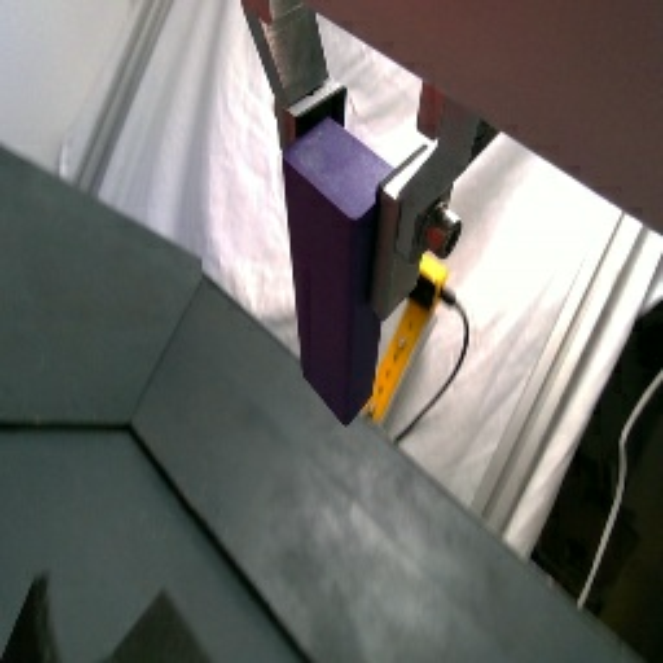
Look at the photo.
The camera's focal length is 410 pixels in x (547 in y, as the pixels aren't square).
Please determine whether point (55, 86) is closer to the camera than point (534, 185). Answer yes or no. no
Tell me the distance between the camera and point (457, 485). 54.9 cm
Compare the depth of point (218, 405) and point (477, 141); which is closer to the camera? point (477, 141)
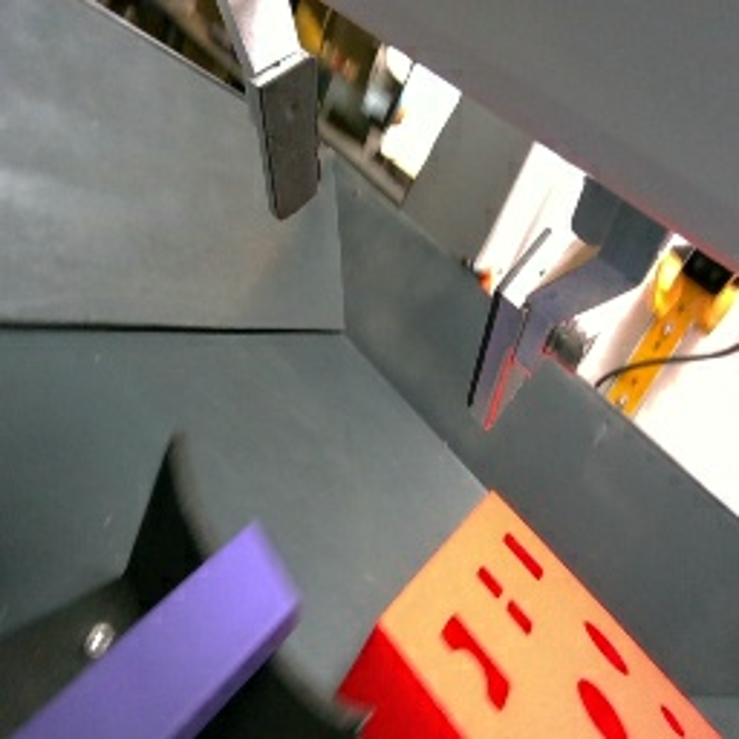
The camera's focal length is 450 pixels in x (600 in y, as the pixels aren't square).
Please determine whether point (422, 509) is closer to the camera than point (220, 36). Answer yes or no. yes
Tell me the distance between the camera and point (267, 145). 16.0 cm
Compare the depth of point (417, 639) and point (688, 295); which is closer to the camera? point (417, 639)
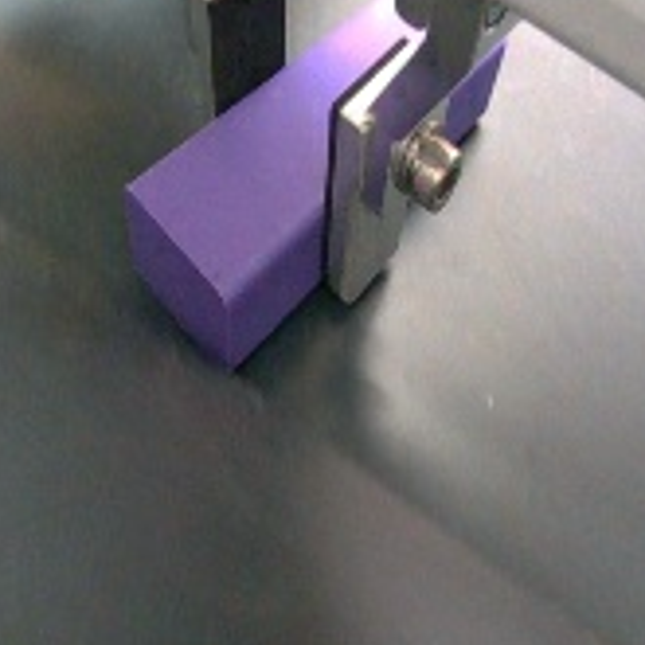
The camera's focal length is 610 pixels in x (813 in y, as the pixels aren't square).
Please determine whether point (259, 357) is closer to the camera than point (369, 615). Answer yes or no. no
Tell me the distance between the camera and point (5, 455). 11.2 cm
